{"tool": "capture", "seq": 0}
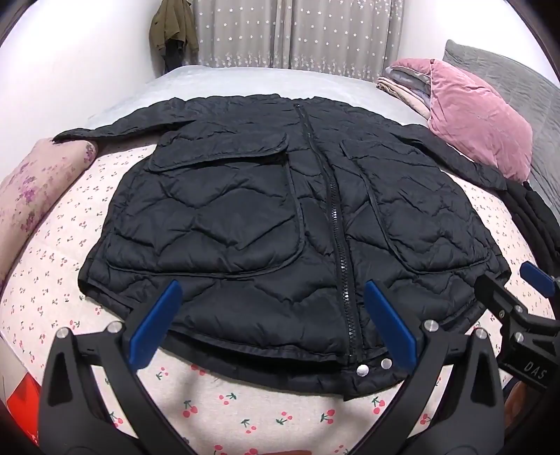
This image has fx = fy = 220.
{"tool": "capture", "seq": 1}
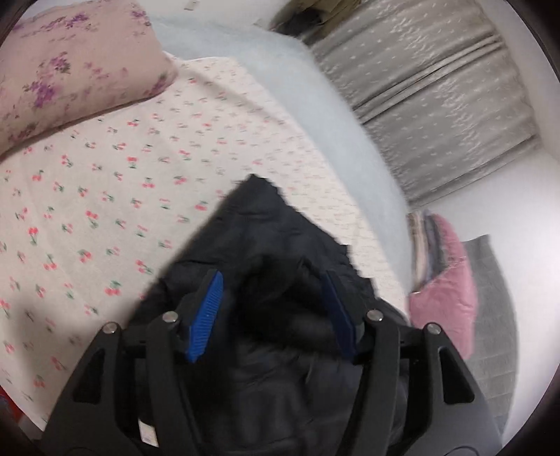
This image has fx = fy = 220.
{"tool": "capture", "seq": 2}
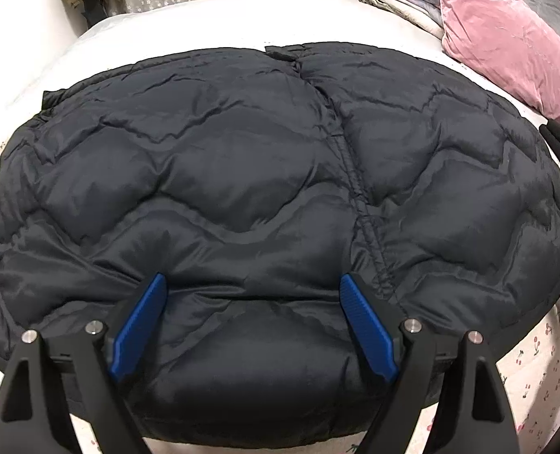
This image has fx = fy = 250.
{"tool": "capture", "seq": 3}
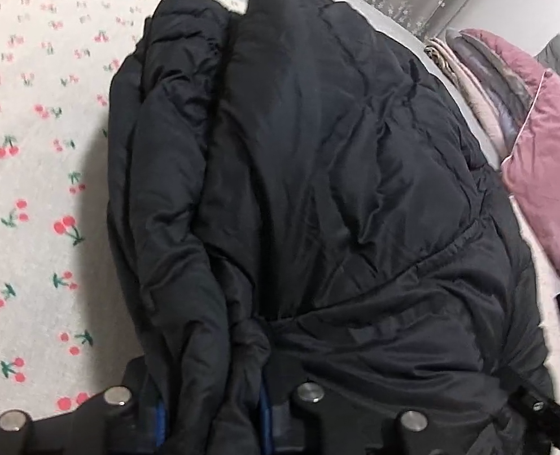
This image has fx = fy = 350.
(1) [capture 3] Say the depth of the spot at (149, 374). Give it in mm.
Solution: 84 millimetres
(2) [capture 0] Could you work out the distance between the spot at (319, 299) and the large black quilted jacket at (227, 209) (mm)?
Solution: 119 millimetres
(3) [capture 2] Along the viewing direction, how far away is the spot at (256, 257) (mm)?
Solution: 109 millimetres
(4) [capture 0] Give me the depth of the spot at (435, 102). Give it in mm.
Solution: 516 millimetres
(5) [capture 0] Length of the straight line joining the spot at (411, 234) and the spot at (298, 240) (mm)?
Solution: 128 millimetres
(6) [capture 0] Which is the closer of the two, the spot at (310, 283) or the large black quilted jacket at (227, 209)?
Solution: the spot at (310, 283)
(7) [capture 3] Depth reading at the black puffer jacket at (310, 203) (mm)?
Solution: 145 millimetres
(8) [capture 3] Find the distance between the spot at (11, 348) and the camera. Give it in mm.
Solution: 105 millimetres
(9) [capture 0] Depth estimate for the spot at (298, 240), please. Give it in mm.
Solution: 195 millimetres
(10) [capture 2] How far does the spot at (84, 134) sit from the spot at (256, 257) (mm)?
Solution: 137 millimetres
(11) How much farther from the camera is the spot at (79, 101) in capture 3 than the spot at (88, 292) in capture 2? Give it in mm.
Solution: 97 millimetres
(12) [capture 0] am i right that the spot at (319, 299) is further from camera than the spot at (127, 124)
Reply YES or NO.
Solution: NO
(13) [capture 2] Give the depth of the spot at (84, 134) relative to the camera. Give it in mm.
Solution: 119 millimetres
